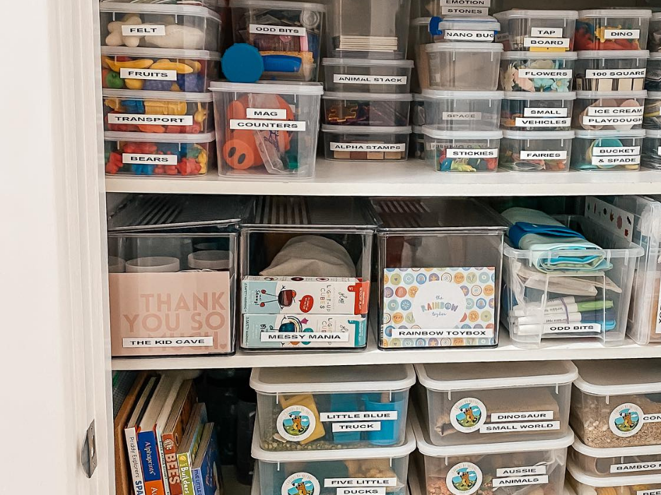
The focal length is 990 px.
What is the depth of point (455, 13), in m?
1.439
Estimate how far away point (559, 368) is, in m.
1.450
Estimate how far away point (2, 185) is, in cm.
104.5
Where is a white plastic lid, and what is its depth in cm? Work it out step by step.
Location: (332, 379)
Opposite edges: (251, 380), (415, 378)
Span in the image = sqrt((415 - 251)^2 + (380 - 378)^2) = 164 px
Real span ≈ 22.9 cm
Depth = focal length * real span / span in the image = 990 * 22.9 / 164 = 138.2 cm
